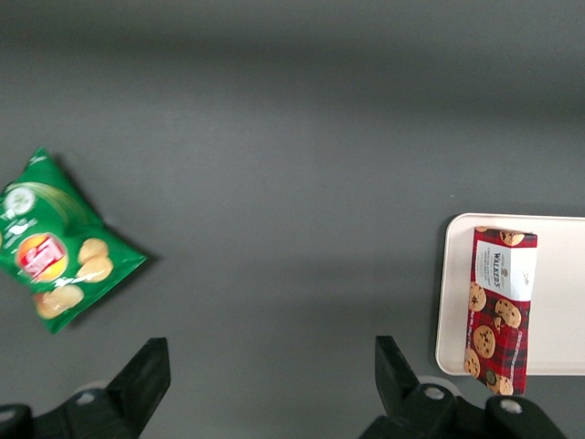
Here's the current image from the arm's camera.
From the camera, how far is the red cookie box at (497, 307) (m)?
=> 0.498 m
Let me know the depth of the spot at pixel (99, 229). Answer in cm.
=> 48.2 cm
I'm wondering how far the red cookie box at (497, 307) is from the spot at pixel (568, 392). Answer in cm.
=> 26.1 cm
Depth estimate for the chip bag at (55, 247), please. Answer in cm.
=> 44.3 cm
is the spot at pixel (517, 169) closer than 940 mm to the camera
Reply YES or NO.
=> YES
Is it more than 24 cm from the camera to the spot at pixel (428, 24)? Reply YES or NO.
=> YES
